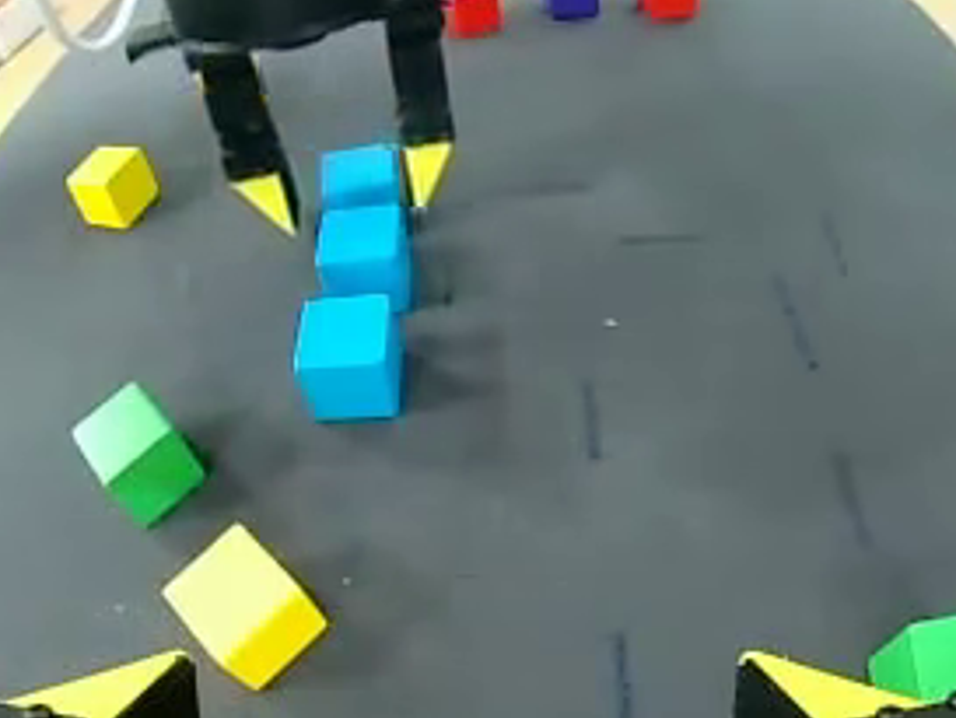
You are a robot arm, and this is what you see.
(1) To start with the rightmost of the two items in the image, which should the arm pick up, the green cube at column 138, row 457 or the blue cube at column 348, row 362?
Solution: the blue cube
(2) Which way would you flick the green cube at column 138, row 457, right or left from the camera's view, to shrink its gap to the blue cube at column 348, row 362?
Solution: right
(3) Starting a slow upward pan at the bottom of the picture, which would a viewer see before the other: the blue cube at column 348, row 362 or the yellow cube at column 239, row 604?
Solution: the yellow cube
